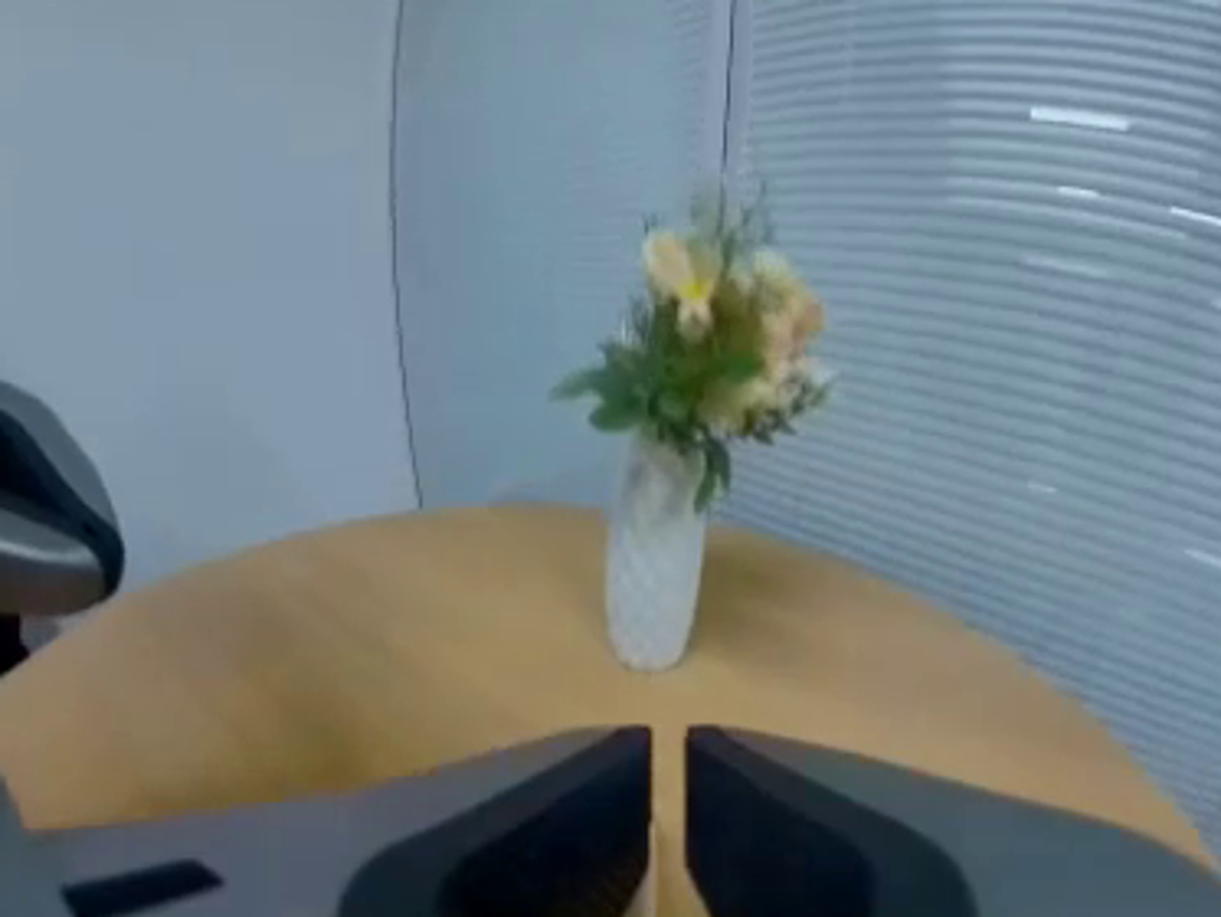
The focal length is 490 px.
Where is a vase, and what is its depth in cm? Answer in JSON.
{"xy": [656, 548], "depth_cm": 34.4}
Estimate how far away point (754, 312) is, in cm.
25.4
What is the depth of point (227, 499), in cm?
114.1
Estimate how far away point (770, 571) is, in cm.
59.1
